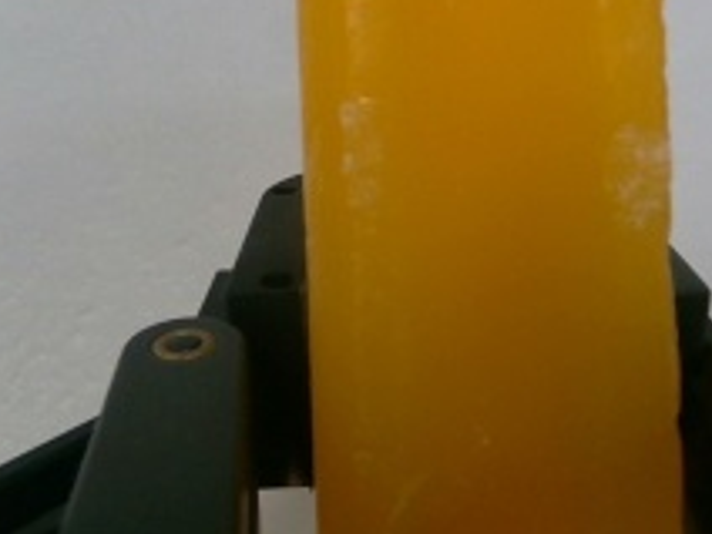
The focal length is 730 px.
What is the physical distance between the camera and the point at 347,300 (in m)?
0.073

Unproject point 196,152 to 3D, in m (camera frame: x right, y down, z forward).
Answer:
(-0.033, -0.024, 0.155)

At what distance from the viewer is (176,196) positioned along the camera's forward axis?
6.07 inches

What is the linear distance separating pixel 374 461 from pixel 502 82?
3.9 cm

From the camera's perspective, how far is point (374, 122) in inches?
2.77

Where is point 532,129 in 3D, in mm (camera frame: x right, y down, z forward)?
(17, -13, 69)

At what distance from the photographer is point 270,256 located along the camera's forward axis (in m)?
0.093

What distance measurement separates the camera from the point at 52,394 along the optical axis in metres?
0.150

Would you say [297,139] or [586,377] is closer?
[586,377]

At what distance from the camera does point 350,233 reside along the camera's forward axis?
2.85 inches

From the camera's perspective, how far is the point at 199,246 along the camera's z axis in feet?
0.503

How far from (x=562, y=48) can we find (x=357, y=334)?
0.034 meters

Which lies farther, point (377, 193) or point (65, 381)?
point (65, 381)

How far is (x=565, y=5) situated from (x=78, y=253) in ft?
0.382

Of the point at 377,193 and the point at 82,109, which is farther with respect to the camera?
the point at 82,109

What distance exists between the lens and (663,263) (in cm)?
7.2

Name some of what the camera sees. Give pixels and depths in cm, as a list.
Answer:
- bar [485,267]: 7.0 cm
